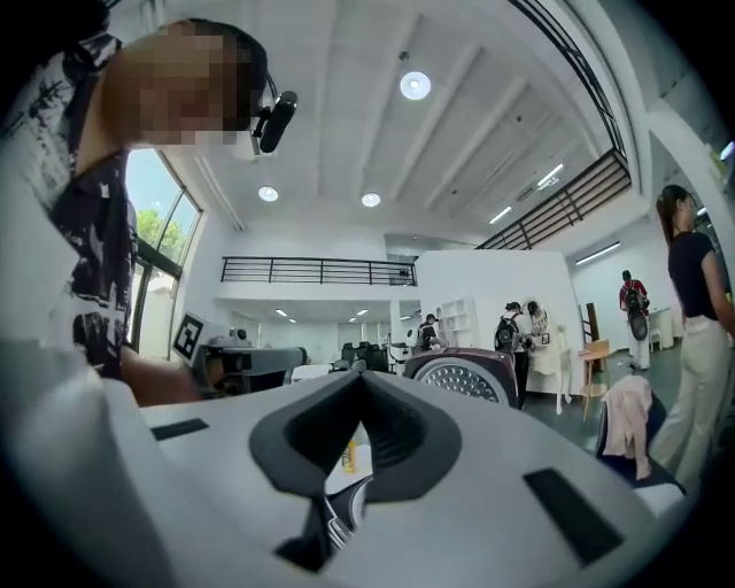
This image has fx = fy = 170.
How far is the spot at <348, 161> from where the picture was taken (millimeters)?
4407mm
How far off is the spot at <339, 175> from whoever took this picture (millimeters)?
4826mm
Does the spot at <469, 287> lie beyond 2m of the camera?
yes
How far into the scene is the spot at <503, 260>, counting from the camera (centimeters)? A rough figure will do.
256cm
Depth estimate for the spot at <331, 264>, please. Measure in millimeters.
5219mm
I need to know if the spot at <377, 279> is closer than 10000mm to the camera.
yes
